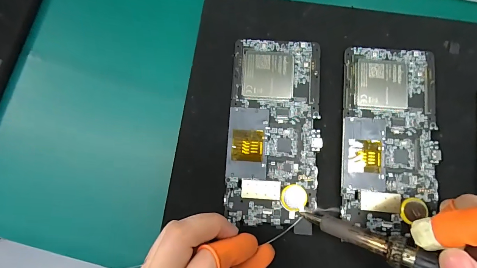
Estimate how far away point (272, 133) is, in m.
0.23
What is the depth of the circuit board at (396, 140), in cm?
22.7
